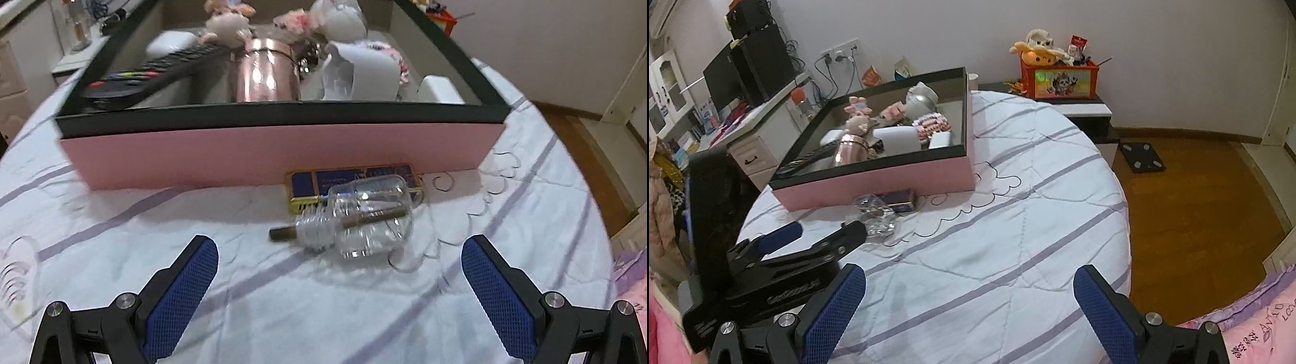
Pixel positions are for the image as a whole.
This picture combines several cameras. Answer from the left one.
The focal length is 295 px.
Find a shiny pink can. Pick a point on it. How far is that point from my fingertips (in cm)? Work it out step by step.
Where the fingertips would meet: at (336, 229), depth ≈ 13.1 cm
Shiny pink can: at (268, 71), depth ≈ 16.1 cm
Forward = object depth − fingertip depth = 16.1 − 13.1 = 3.0 cm
Right of the fingertips ≈ -3.9 cm
Down from the fingertips ≈ -8.1 cm
Straight-line distance = √(forward² + right² + down²) = √(3.0² + (-3.9)² + (-8.1)²) = 9.5 cm
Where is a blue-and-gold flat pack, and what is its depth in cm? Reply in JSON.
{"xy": [306, 184], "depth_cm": 16.1}
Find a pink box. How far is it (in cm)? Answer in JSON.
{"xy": [278, 149], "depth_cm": 15.0}
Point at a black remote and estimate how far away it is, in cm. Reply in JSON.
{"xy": [153, 73], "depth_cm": 12.9}
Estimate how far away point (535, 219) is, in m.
0.182
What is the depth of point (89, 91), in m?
0.104
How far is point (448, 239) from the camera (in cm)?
16.3
